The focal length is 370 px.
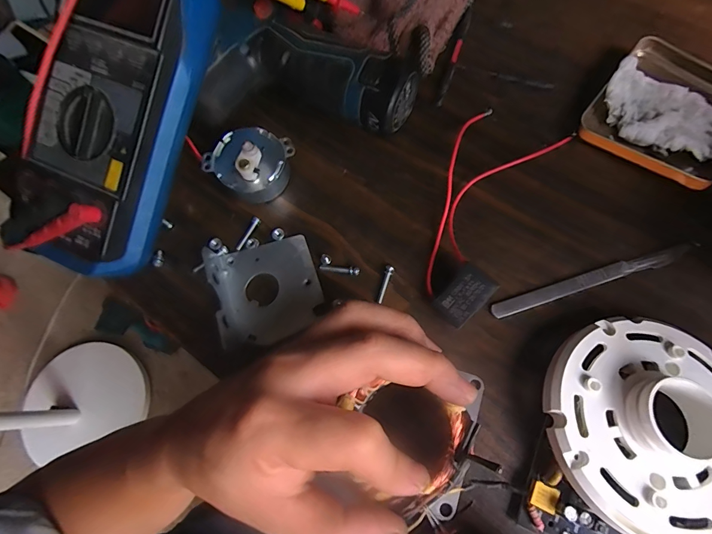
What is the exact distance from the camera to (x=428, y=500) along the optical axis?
162 millimetres

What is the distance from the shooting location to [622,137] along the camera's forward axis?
260 millimetres

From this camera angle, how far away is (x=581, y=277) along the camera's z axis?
0.23 meters

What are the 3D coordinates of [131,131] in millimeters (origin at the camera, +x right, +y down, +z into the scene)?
(-131, -80, 231)

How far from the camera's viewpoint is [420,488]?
0.516ft

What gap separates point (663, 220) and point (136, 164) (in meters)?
0.34

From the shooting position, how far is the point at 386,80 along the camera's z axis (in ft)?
0.82

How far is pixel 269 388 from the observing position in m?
0.16

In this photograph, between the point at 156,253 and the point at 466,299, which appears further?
the point at 156,253

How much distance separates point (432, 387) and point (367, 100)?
195 millimetres

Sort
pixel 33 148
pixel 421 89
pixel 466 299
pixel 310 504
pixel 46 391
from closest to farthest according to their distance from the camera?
pixel 310 504
pixel 466 299
pixel 33 148
pixel 421 89
pixel 46 391

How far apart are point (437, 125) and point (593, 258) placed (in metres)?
0.15

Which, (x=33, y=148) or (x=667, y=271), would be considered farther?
(x=33, y=148)

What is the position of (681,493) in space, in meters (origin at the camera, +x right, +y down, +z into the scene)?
(0.160, 0.111, 0.167)

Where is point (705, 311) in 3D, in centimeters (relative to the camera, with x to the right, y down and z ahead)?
(21.7, 2.8, 21.5)

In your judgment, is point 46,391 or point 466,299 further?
point 46,391

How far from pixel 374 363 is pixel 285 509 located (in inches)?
2.93

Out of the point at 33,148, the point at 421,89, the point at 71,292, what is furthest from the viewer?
the point at 71,292

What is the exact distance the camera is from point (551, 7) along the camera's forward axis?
0.32 meters

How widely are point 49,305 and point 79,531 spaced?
1.16 meters

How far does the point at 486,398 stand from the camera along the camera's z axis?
8.42 inches

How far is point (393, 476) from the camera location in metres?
0.15
